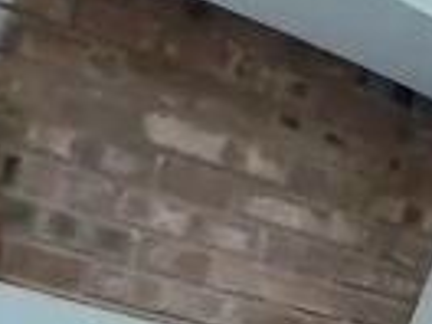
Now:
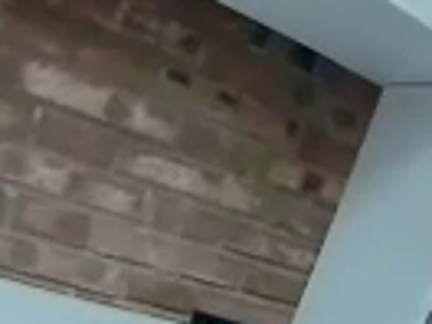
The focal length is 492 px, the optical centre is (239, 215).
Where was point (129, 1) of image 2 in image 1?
[241, 51]
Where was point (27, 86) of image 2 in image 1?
[149, 135]
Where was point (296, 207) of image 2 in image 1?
[399, 239]
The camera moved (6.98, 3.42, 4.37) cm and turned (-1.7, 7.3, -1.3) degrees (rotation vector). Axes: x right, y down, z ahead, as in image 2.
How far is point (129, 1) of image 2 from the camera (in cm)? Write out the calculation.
In image 1: (241, 51)
Lens distortion: too large to triangulate
Estimated depth ≈ 63.0 cm
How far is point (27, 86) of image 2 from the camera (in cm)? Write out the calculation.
In image 1: (149, 135)
Lens distortion: too large to triangulate
Estimated depth ≈ 61.1 cm
